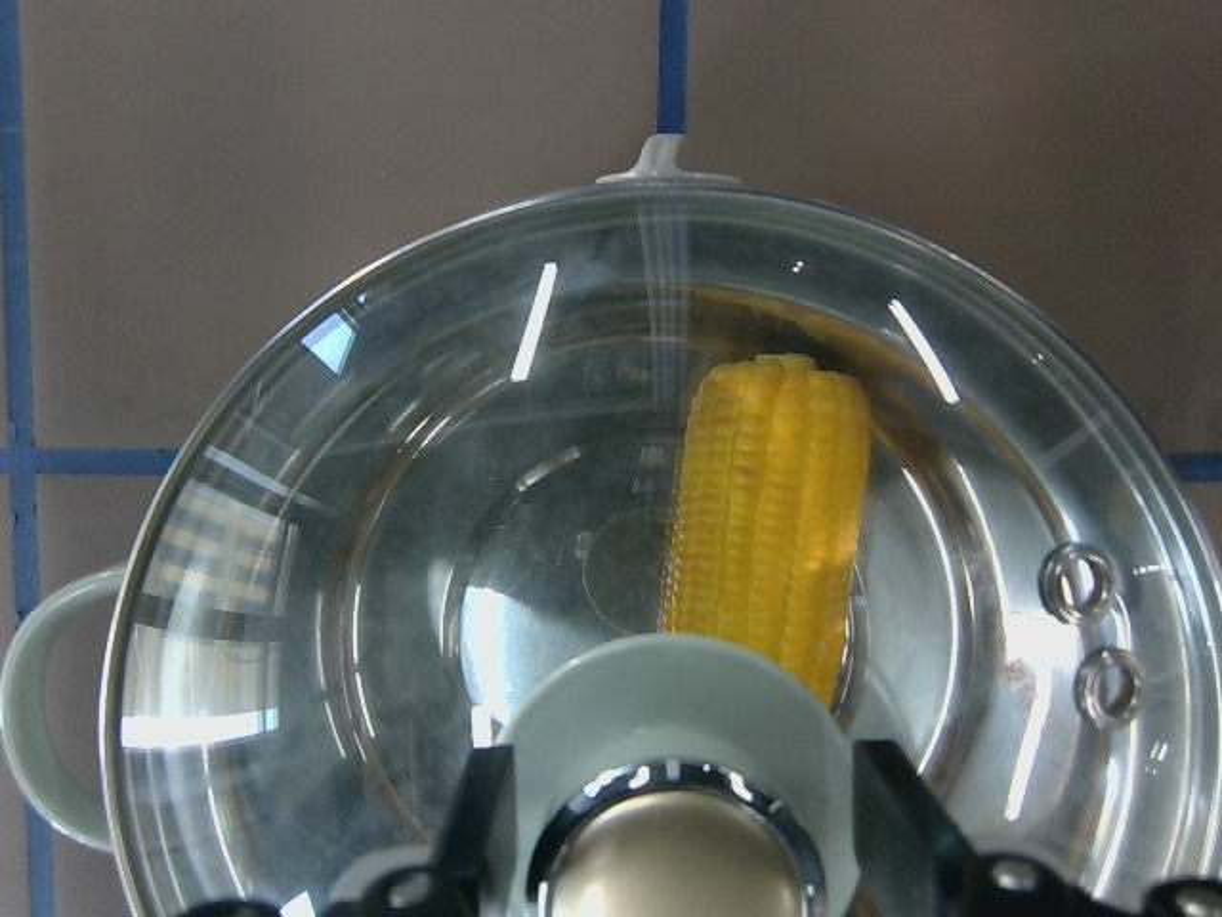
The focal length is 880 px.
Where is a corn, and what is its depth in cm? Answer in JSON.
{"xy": [774, 472], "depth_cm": 22.2}
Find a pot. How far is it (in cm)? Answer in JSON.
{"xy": [413, 514], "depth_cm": 26.3}
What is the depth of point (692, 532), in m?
0.24
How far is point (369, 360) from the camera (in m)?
0.20
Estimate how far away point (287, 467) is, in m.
0.20
